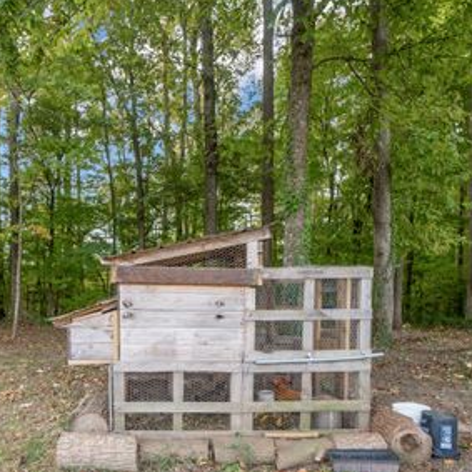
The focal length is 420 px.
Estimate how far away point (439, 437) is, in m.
3.25
